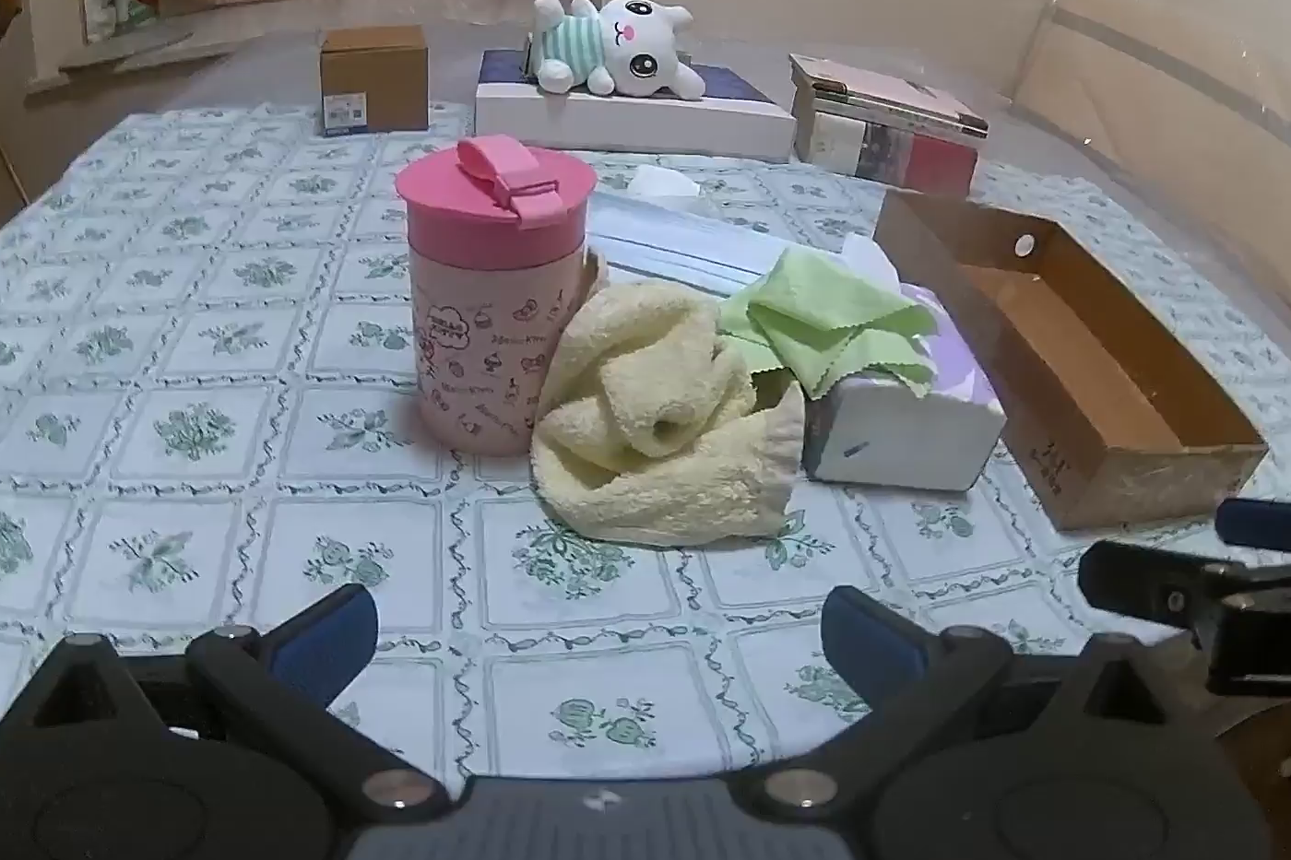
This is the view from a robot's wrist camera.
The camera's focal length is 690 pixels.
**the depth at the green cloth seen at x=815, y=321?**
33.4 centimetres

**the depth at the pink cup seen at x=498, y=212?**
26.6 centimetres

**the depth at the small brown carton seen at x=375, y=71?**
65.6 centimetres

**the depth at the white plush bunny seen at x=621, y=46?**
64.8 centimetres

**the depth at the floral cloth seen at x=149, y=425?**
32.8 centimetres

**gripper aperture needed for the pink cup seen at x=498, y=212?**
7.8 centimetres

